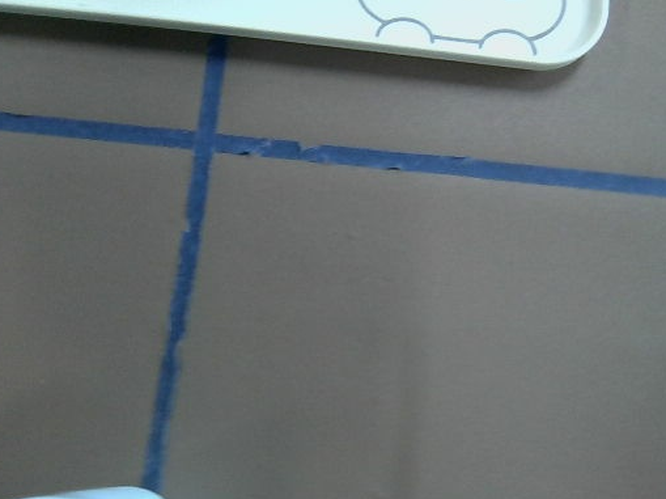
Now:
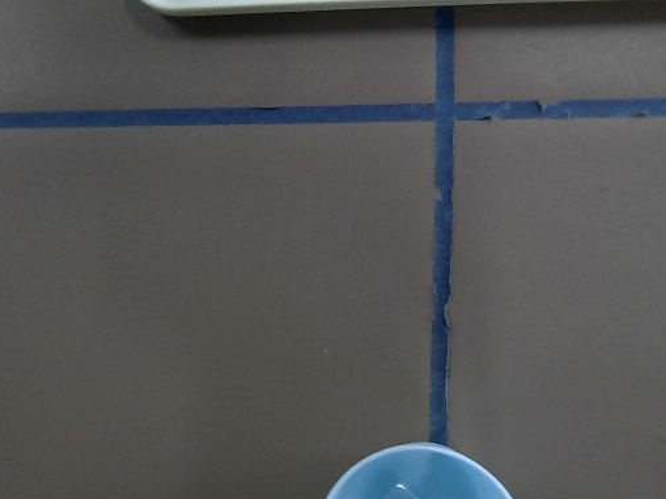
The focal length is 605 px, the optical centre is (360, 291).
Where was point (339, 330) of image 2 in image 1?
[61, 359]
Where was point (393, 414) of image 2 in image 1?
[106, 454]
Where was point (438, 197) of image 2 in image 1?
[186, 228]
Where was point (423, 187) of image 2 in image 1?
[171, 216]
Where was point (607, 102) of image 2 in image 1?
[365, 152]
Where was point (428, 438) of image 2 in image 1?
[139, 481]
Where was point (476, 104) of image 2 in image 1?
[237, 137]
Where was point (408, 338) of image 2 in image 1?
[134, 374]
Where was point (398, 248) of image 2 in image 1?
[136, 277]
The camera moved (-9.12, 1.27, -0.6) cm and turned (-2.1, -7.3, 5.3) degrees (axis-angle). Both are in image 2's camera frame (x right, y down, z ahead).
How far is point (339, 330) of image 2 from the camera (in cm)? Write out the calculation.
Same point in image 1: (61, 359)
Lens distortion: small
Corrected for the turn = (61, 359) rotated by (2.1, 7.3, -5.3) degrees = (159, 356)
Parallax in x = 159 - 339 = -180 px
Pixels from centre = 159 - 360 = -201 px
Depth = (focal length * move right - pixels from centre * move ahead) / parallax = (605 * (-9.12) - (-201) * (-0.6)) / (-180) = (-5517.6 - 120.6) / (-180) = -5638.2 / (-180) = 31.3 cm
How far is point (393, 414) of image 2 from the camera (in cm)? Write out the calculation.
Same point in image 1: (106, 454)
Lens distortion: small
Corrected for the turn = (106, 454) rotated by (2.1, 7.3, -5.3) degrees = (208, 442)
Parallax in x = 208 - 393 = -185 px
Pixels from centre = 208 - 360 = -152 px
Depth = (focal length * move right - pixels from centre * move ahead) / parallax = (605 * (-9.12) - (-152) * (-0.6)) / (-185) = (-5517.6 - 91.2) / (-185) = -5608.8 / (-185) = 30.3 cm
